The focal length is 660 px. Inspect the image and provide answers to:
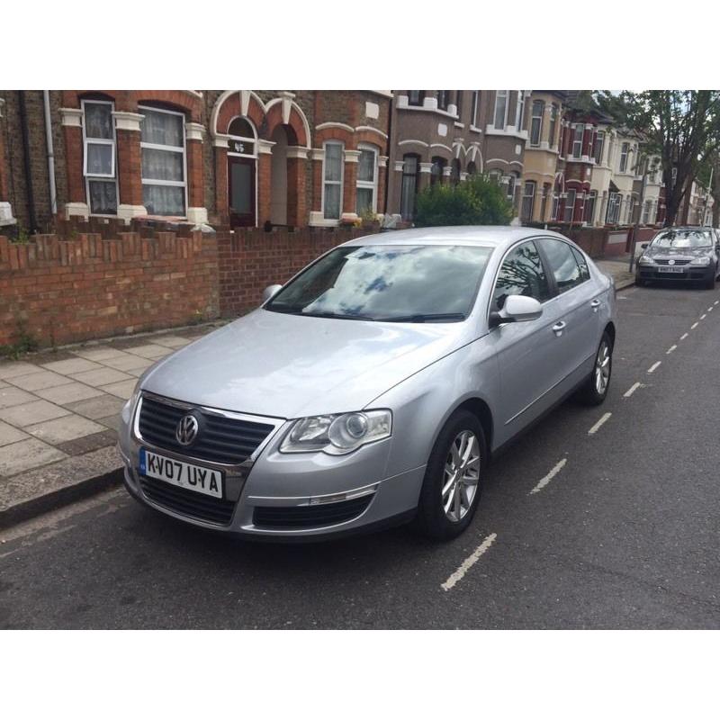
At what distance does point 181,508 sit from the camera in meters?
3.37

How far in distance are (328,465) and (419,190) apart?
18.8m

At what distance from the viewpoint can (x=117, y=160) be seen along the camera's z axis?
12203 mm

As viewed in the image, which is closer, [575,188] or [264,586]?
[264,586]

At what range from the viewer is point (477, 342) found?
3959 mm

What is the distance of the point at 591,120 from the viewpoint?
35938mm

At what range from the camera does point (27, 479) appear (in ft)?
14.1

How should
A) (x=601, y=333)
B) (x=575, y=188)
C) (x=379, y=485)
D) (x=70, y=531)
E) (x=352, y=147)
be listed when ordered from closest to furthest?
(x=379, y=485) < (x=70, y=531) < (x=601, y=333) < (x=352, y=147) < (x=575, y=188)

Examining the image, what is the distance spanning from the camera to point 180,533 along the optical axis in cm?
386

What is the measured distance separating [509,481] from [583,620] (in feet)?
5.40

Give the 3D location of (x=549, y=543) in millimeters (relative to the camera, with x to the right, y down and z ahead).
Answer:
(1091, 1055, 3812)

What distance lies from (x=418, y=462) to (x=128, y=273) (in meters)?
5.98

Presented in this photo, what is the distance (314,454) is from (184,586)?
98cm

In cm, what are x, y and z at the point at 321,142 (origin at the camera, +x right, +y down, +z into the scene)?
(-98, -557, 1695)

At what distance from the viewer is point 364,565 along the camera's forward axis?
3.52m

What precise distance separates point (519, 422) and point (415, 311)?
1072 millimetres

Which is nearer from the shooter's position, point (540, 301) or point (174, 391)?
point (174, 391)

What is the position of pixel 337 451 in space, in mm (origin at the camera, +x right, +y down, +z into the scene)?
(-108, 430, 3115)

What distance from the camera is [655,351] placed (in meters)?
9.28

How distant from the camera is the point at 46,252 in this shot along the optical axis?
7.25 meters

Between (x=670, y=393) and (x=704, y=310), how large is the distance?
768cm

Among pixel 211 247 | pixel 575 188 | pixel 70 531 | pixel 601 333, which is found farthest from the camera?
pixel 575 188

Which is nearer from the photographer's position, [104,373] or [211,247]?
[104,373]
